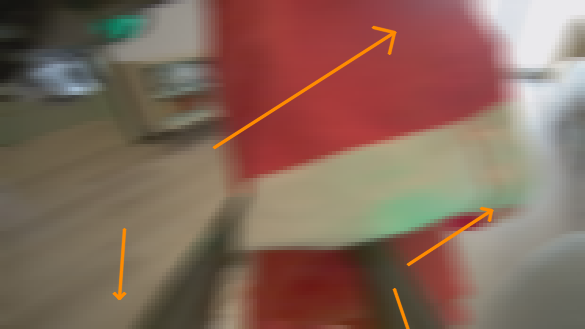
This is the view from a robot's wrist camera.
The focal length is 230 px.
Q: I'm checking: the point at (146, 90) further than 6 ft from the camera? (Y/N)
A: N.
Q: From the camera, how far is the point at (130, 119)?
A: 4.5 ft.
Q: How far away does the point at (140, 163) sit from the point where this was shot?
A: 4.2 ft.
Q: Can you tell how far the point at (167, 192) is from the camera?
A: 3.3 ft.
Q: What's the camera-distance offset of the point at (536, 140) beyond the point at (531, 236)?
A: 1.7 ft.
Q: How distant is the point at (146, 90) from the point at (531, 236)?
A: 5.7 ft.
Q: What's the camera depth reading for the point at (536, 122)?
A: 4.6 ft.
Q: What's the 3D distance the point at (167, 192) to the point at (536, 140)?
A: 6.3 ft.
